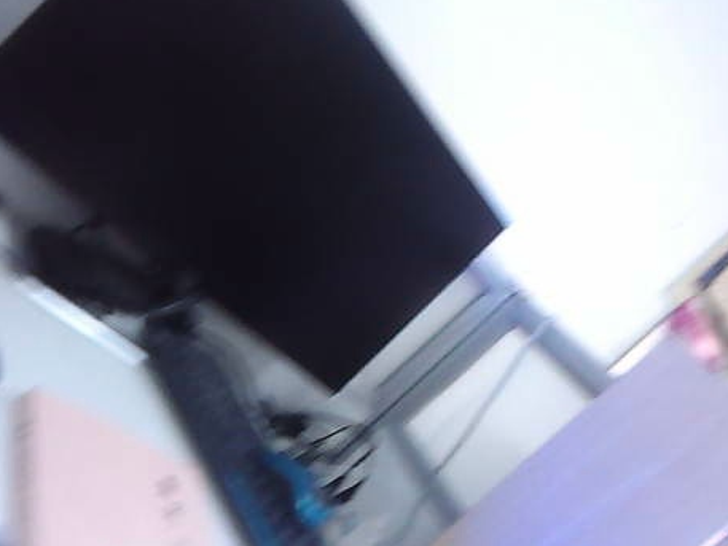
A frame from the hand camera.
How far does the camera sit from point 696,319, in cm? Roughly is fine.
142 cm

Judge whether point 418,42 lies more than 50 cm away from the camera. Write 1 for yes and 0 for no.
1

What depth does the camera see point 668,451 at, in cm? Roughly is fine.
74 cm

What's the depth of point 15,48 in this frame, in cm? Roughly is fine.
63 cm

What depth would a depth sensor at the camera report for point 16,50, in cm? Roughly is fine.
63 cm

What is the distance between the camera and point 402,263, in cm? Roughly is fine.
87 cm

